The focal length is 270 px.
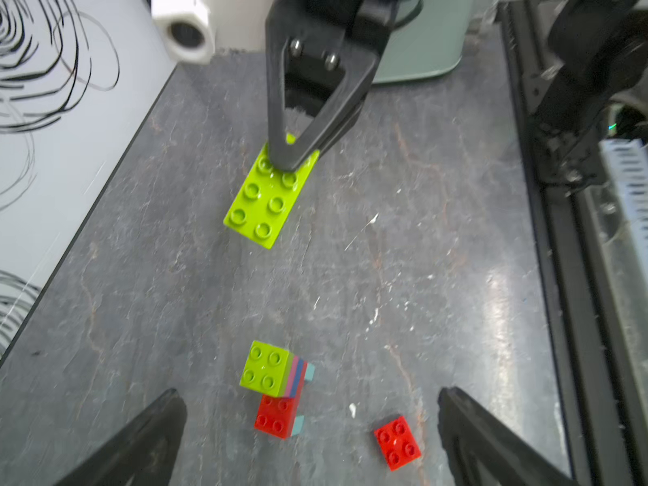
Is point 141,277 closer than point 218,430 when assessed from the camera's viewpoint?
No

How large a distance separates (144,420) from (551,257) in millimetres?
404

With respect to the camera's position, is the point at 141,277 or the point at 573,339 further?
the point at 141,277

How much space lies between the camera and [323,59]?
0.152 m

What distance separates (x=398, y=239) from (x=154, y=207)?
410mm

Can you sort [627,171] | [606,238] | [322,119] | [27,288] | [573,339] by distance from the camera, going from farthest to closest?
[27,288]
[627,171]
[606,238]
[573,339]
[322,119]

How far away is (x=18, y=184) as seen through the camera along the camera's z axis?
0.419m

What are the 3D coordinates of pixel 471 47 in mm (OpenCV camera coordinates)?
(262, -327, 501)

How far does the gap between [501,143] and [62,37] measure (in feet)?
2.482

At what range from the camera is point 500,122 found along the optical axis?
41.9cm

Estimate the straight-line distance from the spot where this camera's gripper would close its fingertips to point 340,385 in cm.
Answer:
22.7

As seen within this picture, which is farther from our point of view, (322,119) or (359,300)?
(359,300)

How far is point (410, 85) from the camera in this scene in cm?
48.6

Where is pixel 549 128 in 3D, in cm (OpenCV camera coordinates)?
(29.6, -14.1, 37.4)

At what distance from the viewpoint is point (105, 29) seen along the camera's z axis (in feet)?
1.753

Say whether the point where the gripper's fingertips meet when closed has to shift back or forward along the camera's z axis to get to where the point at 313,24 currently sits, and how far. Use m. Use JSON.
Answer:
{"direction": "forward", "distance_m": 0.055}

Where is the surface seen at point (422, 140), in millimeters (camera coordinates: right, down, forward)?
(151, -148, 429)

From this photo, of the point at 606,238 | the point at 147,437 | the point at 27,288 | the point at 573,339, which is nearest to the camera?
the point at 147,437

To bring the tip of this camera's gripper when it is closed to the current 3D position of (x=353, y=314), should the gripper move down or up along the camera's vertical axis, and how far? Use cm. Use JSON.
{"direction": "down", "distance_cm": 3.1}

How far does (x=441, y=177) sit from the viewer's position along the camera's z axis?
0.394 metres

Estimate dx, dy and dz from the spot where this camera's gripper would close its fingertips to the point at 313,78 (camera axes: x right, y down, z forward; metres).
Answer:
(-0.002, -0.143, 0.068)

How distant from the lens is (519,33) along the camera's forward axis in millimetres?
492

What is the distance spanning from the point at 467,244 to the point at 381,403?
20.5 centimetres

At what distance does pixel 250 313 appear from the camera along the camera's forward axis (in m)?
0.352

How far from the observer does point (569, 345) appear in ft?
0.936

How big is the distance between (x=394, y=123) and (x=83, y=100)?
58.5cm

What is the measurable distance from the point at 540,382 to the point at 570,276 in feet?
0.379
